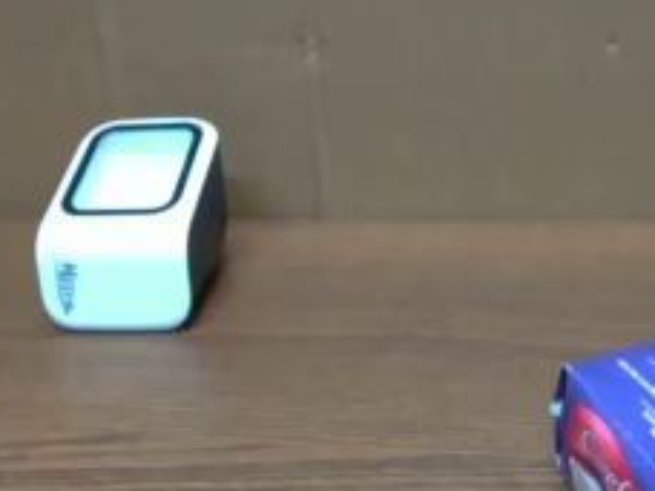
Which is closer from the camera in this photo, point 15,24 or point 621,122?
point 621,122

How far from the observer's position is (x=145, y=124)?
1.934 ft

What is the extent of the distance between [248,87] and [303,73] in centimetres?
4.1

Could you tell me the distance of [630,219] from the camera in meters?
0.61

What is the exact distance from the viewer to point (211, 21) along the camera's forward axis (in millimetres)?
631

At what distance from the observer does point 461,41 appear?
0.59 m

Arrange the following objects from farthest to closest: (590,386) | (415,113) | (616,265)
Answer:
(415,113)
(616,265)
(590,386)

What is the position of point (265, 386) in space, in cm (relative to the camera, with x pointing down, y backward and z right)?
(7.1, -47.0, -3.0)

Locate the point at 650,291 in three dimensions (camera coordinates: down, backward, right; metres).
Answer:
(0.026, -0.517, 0.183)

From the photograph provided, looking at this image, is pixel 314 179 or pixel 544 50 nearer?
pixel 544 50

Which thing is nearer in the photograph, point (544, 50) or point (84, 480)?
point (84, 480)

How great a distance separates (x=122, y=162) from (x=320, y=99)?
5.68 inches

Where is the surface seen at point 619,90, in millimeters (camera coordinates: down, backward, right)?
(-98, -578, 184)

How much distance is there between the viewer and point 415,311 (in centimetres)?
52.4

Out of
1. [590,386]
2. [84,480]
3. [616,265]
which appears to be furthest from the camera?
[616,265]

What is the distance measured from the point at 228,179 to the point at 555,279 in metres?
0.25

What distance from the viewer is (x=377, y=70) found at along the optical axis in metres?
0.61

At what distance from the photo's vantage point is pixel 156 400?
1.539 ft

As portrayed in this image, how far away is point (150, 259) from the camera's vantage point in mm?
522

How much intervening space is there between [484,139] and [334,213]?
0.12 m

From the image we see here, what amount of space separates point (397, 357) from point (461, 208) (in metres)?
0.19

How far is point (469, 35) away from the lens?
589 millimetres

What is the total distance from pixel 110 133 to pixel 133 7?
0.339 feet
